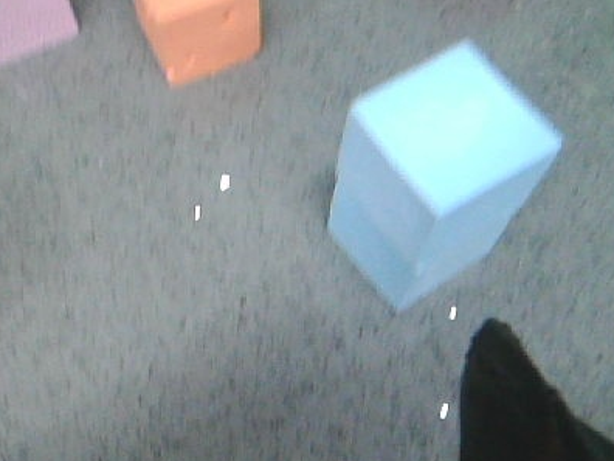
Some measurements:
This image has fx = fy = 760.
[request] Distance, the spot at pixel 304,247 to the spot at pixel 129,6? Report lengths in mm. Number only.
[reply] 194
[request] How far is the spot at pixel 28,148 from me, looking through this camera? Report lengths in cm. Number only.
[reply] 42.1
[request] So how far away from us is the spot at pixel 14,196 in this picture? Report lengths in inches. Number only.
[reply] 16.1
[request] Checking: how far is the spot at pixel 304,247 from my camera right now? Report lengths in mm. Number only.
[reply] 403
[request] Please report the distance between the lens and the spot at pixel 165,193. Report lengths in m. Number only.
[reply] 0.413
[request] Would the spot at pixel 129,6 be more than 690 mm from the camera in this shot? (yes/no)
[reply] no
